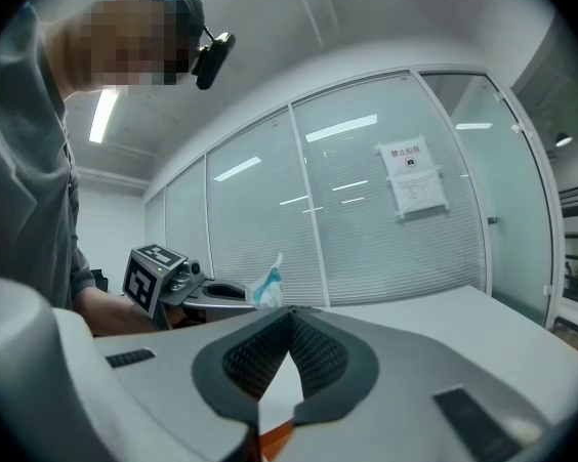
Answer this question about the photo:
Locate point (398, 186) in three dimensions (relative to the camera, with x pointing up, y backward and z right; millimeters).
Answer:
(262, -792, 652)

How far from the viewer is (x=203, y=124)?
1615 millimetres

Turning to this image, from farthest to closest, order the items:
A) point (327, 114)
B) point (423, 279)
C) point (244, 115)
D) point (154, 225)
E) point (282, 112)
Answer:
point (154, 225)
point (244, 115)
point (282, 112)
point (327, 114)
point (423, 279)

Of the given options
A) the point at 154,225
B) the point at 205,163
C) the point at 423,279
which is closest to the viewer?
the point at 423,279

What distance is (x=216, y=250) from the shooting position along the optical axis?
139.5cm

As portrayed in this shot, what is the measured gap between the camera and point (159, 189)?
2.07 meters

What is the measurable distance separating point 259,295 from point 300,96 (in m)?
1.50

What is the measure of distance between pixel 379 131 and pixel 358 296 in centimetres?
109.0

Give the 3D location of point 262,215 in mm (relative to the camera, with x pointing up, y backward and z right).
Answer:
(120, -1184, -203)

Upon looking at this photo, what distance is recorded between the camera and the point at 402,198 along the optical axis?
2.572 ft

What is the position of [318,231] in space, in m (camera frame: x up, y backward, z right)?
(0.000, -1.004, 0.192)

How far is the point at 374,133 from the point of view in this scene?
85.0 centimetres

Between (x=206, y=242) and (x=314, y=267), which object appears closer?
(x=314, y=267)

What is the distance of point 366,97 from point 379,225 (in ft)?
3.15

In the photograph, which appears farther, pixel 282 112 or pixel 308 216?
pixel 282 112

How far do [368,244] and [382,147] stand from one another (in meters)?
0.63

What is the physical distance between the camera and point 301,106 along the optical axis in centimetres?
107.3

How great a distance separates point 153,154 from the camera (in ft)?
6.83

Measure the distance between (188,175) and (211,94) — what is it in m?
1.20

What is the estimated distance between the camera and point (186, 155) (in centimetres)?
174.6

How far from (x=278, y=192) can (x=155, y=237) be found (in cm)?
238.3

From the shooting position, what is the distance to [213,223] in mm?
1422

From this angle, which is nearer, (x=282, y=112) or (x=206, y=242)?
(x=282, y=112)
